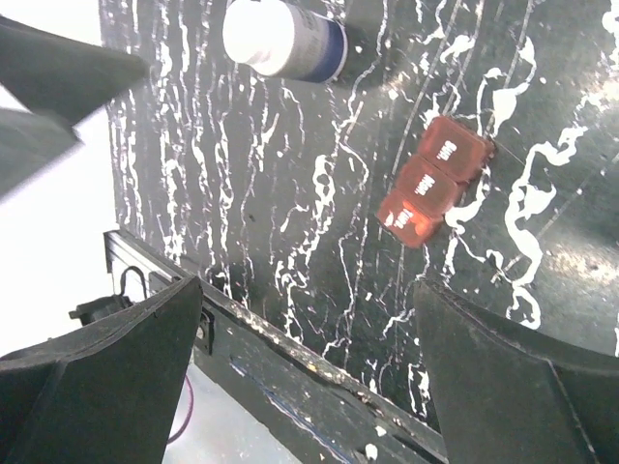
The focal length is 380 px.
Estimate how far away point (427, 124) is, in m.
0.267
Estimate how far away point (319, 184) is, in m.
0.349
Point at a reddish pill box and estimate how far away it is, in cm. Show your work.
Pixel: (452, 147)
Edge pixels: (427, 130), (482, 167)
Apparent size = √((482 − 427)² + (167 − 130)²) = 66 px
Real size ≈ 4.1 cm
Distance from the camera = focal length × real size / apparent size = 380 × 4.1 / 66 = 23.6 cm
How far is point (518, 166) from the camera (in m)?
0.230
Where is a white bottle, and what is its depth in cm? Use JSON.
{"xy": [284, 41], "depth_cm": 25.8}
